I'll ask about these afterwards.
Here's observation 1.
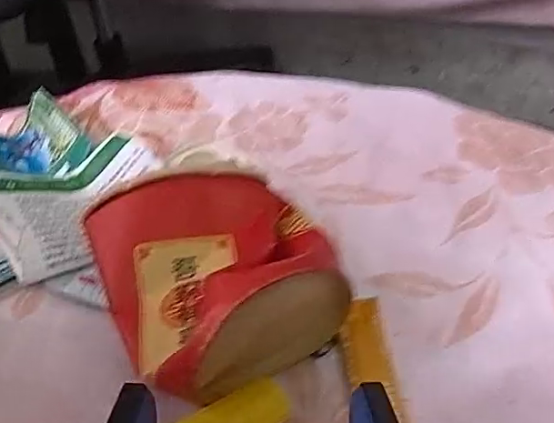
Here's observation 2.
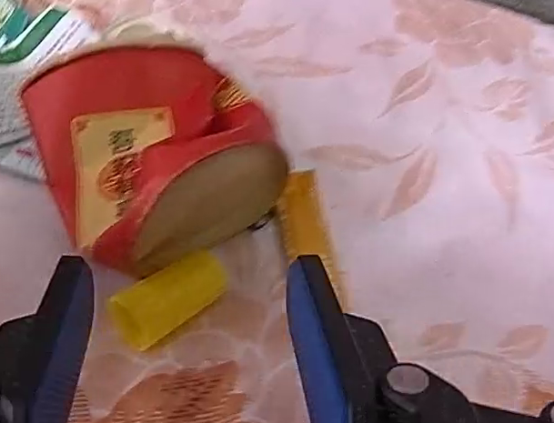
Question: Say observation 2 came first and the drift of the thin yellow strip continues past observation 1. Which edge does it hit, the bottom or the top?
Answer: The bottom

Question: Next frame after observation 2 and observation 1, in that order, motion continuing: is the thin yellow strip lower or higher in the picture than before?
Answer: Lower

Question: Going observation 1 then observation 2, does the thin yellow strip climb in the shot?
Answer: Yes

